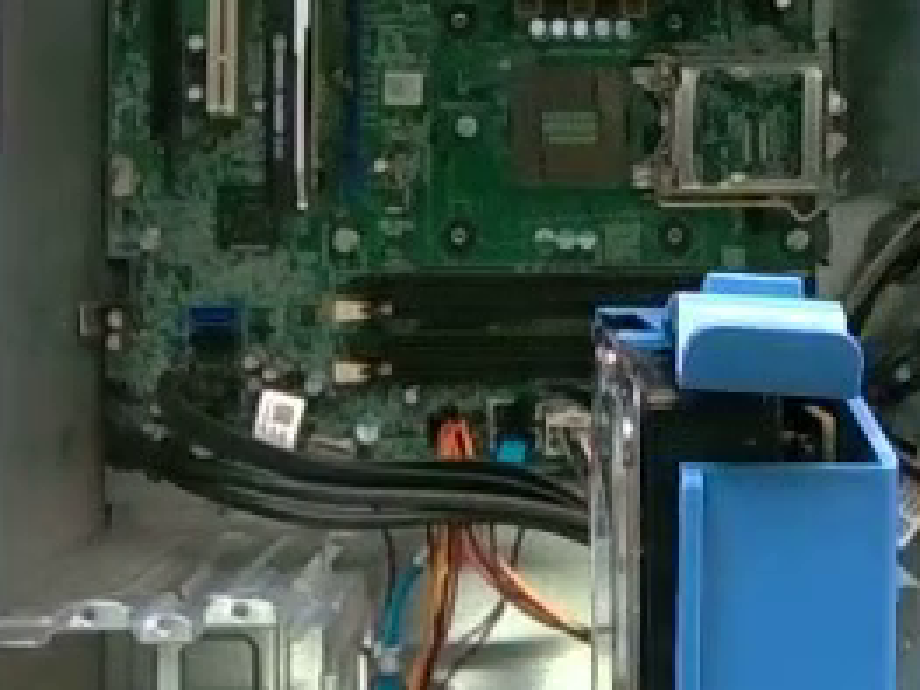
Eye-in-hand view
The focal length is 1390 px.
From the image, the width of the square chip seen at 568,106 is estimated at 0.04 m.
